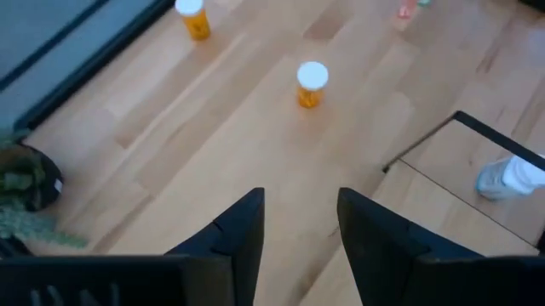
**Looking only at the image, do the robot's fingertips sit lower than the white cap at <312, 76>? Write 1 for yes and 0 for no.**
1.

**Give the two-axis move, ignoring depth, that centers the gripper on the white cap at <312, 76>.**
4.3 cm right and 2.8 cm up should do it.

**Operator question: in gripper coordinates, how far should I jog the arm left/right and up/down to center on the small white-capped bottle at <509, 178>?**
The in-plane displacement from the gripper axis to the small white-capped bottle at <509, 178> amounts to 28.9 cm right and 9.1 cm down.

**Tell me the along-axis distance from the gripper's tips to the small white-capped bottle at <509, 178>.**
About 22.2 cm along the axis.

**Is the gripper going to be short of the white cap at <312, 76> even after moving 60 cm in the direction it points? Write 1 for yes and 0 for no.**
0

